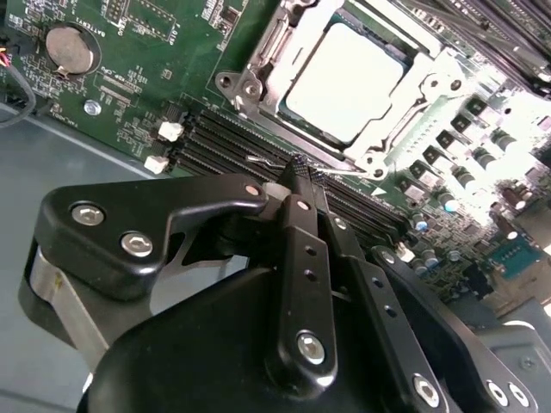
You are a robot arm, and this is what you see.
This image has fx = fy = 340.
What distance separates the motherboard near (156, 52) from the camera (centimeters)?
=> 15.6 cm
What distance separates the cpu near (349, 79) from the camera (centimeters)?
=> 15.3 cm
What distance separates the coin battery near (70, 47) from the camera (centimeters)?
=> 15.0 cm
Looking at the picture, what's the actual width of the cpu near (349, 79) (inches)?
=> 1.7 in
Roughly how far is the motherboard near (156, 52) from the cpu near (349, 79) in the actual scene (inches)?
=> 3.5 in
